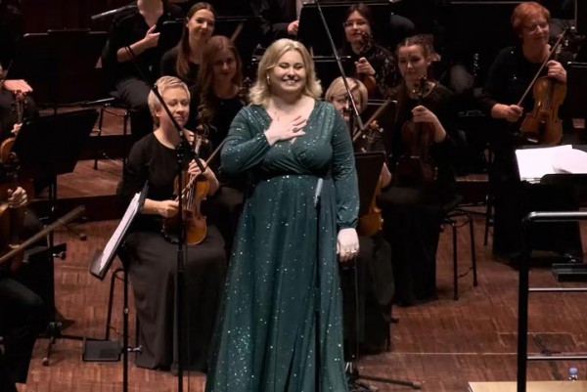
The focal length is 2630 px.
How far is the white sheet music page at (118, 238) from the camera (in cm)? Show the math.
Opposite edges: (141, 191), (96, 275)
True size: about 37.2 cm
Size in pixels = sqrt((141 - 96)^2 + (275 - 191)^2) = 95 px
Distance from the camera = focal length * true size / size in pixels = 2630 * 37.2 / 95 = 1029.9 cm
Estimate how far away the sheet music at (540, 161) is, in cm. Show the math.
Opposite edges: (514, 153), (572, 148)
True size: about 20.4 cm
Size in pixels = sqrt((572 - 514)^2 + (153 - 148)^2) = 58 px
Distance from the camera = focal length * true size / size in pixels = 2630 * 20.4 / 58 = 925.0 cm
